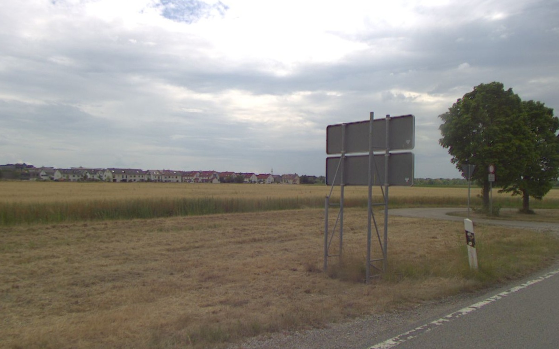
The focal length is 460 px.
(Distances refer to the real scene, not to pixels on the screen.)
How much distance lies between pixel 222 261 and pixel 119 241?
3.89 meters

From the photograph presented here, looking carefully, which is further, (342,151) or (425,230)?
(425,230)

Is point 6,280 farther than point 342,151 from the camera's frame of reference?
No

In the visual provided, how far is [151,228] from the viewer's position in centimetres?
1593

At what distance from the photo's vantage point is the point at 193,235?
45.1 ft

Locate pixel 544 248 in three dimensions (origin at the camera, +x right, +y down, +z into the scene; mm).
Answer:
(6335, 1733, 11488)

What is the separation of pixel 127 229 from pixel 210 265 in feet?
24.2

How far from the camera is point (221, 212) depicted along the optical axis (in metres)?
24.8

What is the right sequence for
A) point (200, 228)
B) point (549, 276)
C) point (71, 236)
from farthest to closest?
point (200, 228), point (71, 236), point (549, 276)

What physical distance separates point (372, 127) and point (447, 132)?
23.6m

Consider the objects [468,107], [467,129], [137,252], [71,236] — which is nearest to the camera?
[137,252]

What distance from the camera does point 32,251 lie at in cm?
1045

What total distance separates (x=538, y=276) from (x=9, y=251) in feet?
36.5

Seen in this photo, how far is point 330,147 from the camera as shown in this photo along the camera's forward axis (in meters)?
9.92

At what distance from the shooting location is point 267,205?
29.0 metres

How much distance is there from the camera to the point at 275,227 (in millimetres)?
16618

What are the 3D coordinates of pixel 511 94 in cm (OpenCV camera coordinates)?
(1467, -489, 3070)

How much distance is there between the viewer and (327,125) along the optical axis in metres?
9.96

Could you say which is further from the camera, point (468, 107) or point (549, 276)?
point (468, 107)

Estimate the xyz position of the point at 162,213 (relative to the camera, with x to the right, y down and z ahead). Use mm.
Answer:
(-5837, 1860, 22681)

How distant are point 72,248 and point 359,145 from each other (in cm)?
709

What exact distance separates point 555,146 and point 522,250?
26.2m

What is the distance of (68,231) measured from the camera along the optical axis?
14.8 metres
